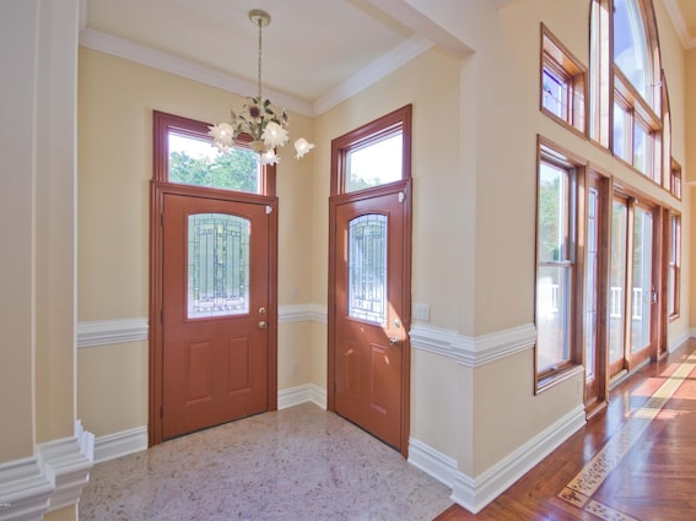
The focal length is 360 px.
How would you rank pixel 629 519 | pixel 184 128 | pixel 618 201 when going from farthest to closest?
pixel 618 201 → pixel 184 128 → pixel 629 519

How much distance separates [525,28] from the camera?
2.61m

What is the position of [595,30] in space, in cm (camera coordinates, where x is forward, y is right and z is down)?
(345, 245, -228)

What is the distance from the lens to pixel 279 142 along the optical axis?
224cm

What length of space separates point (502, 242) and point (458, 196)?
43 centimetres

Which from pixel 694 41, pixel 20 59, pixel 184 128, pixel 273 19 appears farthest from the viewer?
pixel 694 41

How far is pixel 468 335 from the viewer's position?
2.21 m

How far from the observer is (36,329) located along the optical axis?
1.04 m

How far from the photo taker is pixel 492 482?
7.44ft

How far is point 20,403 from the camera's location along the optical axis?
990mm

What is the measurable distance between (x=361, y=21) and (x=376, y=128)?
31.7 inches

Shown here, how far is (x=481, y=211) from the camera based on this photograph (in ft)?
7.33

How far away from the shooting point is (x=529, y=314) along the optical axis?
8.67 feet

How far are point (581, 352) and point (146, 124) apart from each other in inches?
168

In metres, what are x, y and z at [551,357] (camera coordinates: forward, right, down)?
(3.09, 1.79, 0.85)

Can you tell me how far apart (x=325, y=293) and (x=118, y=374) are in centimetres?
186

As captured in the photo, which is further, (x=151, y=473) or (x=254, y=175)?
(x=254, y=175)

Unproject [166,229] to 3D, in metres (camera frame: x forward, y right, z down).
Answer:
(3.00, -1.50, -0.25)

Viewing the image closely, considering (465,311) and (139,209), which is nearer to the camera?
(465,311)

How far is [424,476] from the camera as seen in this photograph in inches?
98.9

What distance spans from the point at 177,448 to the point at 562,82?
458cm

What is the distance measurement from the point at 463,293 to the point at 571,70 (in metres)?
2.51
